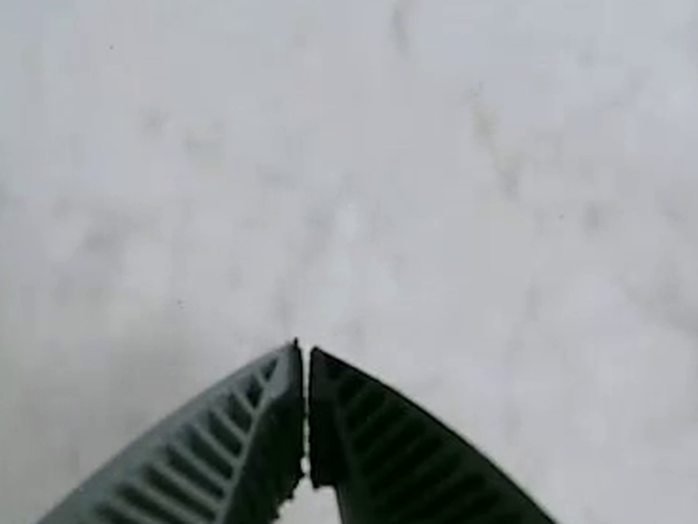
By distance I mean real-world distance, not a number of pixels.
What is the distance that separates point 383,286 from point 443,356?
1.8cm

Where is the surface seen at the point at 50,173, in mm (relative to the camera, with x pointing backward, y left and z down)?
(-182, 64, -19)

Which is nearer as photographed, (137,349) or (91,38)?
(137,349)

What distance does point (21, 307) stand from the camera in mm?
173

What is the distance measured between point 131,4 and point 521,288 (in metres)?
0.109

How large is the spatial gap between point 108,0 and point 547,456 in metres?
0.137

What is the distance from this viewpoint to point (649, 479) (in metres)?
0.152

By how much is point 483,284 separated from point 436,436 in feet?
0.199

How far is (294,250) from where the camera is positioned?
0.171 m

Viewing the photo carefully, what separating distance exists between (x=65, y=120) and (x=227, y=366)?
0.068m

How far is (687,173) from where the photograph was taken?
0.168 m

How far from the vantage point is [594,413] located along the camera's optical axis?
6.14 inches

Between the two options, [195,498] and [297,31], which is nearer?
[195,498]

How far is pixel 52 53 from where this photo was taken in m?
0.192

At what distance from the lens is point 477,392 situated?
0.521 ft

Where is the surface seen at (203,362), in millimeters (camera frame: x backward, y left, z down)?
(-166, 28, 19)

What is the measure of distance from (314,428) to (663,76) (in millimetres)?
107

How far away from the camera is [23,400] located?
16.7 cm

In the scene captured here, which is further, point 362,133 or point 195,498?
point 362,133

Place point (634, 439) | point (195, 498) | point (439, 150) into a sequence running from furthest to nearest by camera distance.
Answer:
point (439, 150) → point (634, 439) → point (195, 498)

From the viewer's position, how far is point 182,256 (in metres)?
0.173

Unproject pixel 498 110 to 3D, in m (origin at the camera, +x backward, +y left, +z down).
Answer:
(-0.176, -0.031, -0.031)

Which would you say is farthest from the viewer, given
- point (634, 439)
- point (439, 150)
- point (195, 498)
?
point (439, 150)
